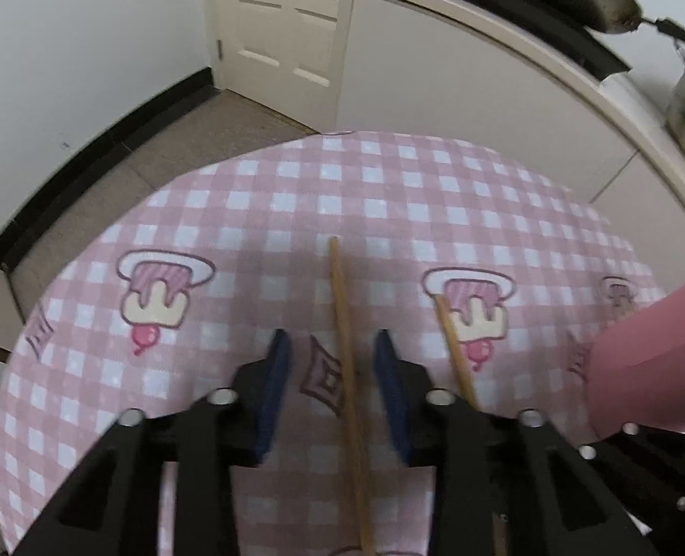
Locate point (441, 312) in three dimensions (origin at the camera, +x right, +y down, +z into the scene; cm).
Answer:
(4.6, 1.6, 14.2)

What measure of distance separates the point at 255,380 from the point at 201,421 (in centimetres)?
2.3

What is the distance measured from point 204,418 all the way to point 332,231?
107mm

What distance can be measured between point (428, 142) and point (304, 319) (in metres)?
0.146

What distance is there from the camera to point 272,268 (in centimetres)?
14.1

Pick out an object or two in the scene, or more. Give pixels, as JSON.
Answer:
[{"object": "pink holder", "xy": [660, 354]}]

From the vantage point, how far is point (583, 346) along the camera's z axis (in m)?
0.144

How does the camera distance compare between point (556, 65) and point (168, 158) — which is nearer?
point (556, 65)

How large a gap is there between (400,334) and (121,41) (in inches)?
54.94

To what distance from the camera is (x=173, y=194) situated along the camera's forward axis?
0.151 meters

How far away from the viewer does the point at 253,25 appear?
888mm

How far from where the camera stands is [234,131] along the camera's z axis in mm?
1146

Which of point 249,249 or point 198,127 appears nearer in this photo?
point 249,249

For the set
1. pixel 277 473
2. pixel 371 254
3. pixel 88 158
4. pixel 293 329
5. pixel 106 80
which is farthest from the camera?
pixel 88 158

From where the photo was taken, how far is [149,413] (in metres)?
0.104

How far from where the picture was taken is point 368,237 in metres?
0.155

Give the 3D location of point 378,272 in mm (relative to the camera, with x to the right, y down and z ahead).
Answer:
(17, -3, 147)

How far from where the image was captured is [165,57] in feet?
3.114
